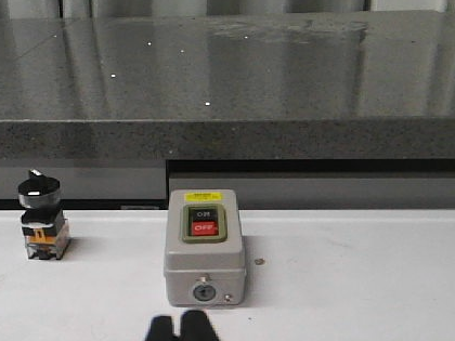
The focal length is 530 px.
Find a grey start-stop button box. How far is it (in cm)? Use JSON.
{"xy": [205, 245], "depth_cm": 38.1}
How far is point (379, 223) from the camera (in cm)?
49.5
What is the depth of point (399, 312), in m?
0.384
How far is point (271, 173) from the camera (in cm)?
51.5
